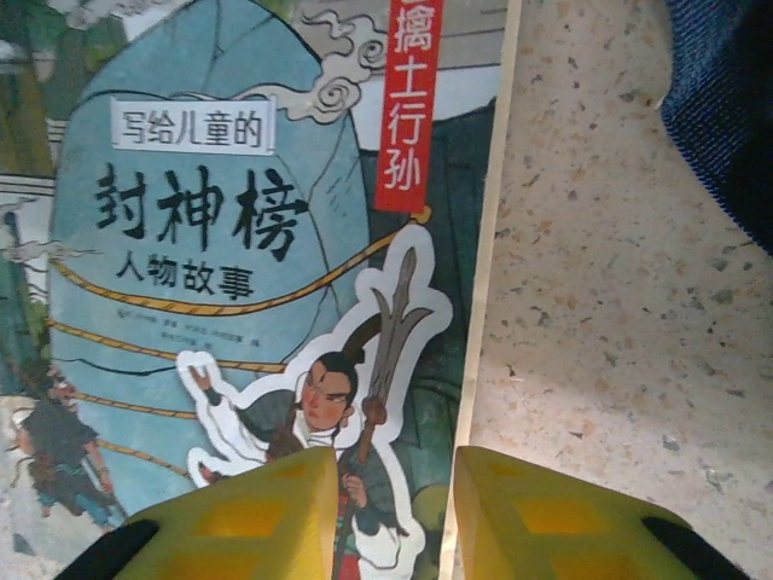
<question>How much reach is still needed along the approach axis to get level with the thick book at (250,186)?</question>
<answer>Something like 54mm.</answer>
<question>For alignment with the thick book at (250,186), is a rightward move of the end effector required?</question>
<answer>No.</answer>
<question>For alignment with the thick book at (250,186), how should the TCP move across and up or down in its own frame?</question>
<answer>It's 37mm to the left and 43mm up.</answer>
